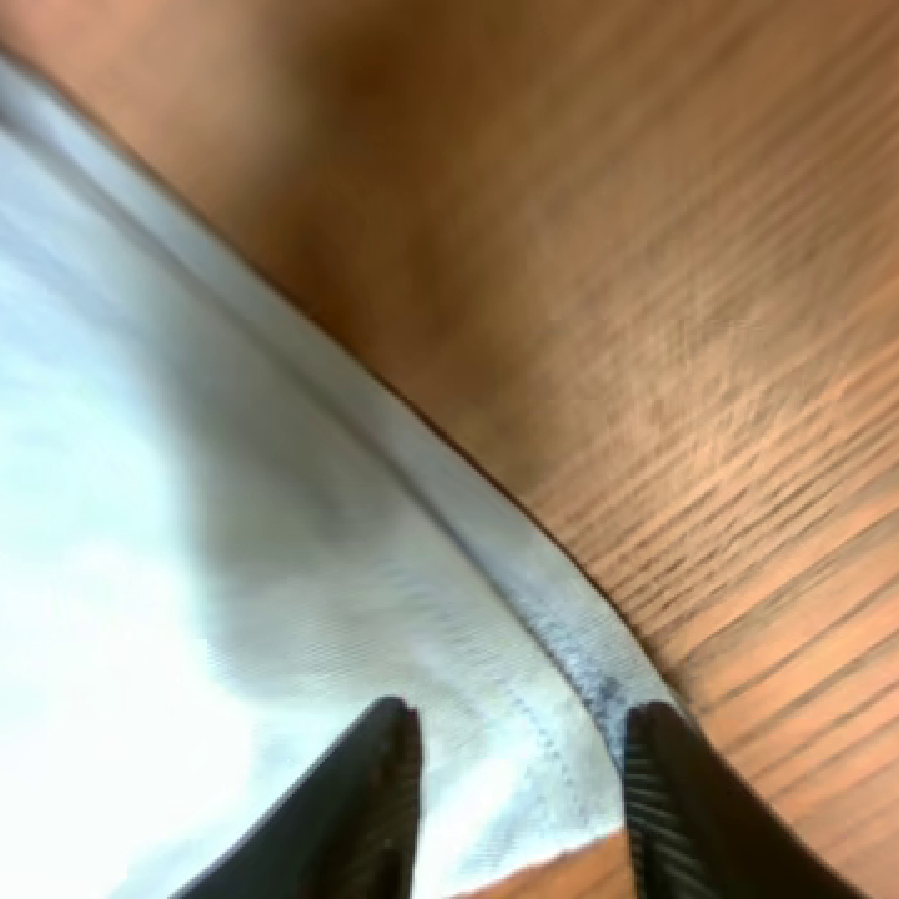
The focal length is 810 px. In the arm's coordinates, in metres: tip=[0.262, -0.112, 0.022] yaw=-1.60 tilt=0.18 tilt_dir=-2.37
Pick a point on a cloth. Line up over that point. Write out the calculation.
Cloth: at (113, 540)
Going straight down, the gripper lands at: (494, 580)
Offset right in the picture ~ -0.051 m
Offset up in the picture ~ 0.012 m
Picture right, in the arm's axes = (cos(yaw), sin(yaw)) = (cos(-1.60), sin(-1.60)) = (-0.029, -1.000)
Picture up, in the arm's axes = (-sin(yaw), cos(yaw)) = (1.000, -0.029)
Move = offset right * picture right + offset up * picture up = -0.051 * (-0.029, -1.000) + 0.012 * (1.000, -0.029) = (0.013, 0.051) m
New position = tip + move = (0.262, -0.112) + (0.013, 0.051) = (0.275, -0.061) m
Distance to move = sqrt(0.013**2 + 0.051**2) = 0.053 m
Already lined up (within 0.02 m)? 0.053 >= 0.02, so no
